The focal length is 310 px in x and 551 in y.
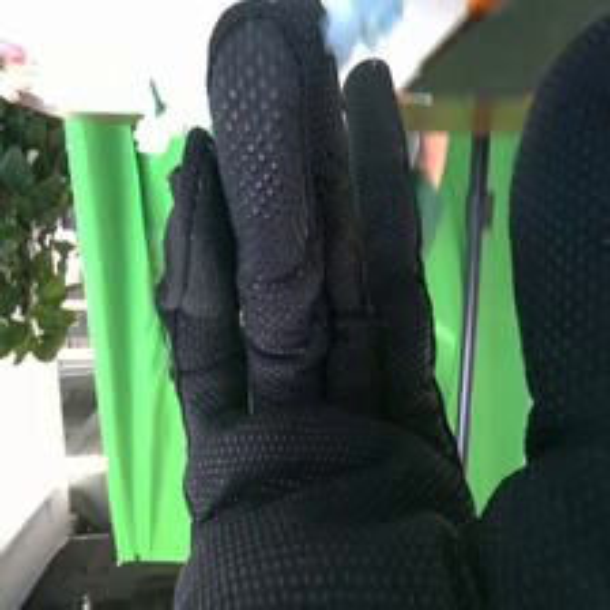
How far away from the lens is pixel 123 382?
40.92 inches

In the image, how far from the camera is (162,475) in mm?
1112

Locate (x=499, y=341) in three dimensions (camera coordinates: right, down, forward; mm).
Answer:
(675, 78, 1077)

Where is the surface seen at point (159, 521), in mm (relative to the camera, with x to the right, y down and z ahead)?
(-553, 458, 1134)

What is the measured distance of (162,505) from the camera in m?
1.13

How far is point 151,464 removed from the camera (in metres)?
1.10

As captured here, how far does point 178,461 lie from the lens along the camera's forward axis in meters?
1.12

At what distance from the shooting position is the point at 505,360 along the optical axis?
42.38 inches

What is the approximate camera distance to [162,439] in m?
1.09

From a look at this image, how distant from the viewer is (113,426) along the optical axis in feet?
3.43

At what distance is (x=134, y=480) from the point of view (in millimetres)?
1089
